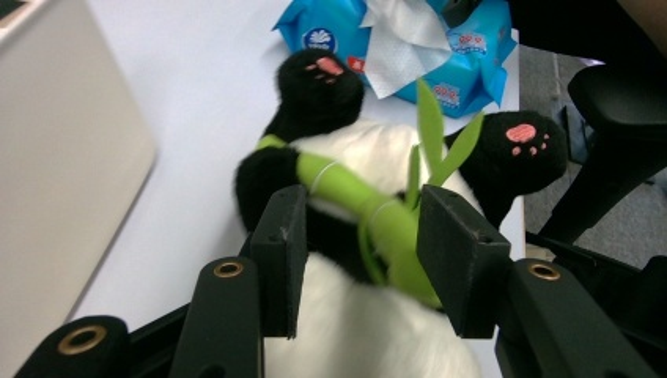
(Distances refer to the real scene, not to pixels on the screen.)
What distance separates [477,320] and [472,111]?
29.1 cm

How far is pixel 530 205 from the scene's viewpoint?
1.126m

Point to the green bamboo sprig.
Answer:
(370, 224)

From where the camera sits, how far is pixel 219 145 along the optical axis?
0.296 meters

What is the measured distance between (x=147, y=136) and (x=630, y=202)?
60.32 inches

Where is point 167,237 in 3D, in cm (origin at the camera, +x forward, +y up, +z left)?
(24.9, -3.5, 12.1)

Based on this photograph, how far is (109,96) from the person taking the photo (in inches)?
7.98

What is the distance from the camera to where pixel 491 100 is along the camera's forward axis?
0.311 meters

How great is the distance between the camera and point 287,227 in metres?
0.078

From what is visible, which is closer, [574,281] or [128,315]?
[574,281]

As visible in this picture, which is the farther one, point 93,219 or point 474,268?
point 93,219

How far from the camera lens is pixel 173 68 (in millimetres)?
341

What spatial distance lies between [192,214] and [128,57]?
0.203m

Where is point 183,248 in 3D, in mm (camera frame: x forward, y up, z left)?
(245, -42, 108)

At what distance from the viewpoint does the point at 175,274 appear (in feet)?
0.770

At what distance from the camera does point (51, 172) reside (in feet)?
0.559

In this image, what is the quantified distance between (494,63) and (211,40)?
0.290 metres

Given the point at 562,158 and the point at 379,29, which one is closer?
the point at 562,158
